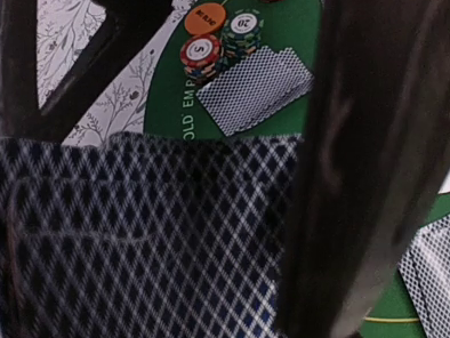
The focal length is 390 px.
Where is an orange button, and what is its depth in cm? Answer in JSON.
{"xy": [206, 19], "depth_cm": 42.2}
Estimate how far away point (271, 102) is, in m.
0.343
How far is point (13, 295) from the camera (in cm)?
4.2
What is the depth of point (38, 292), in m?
0.045
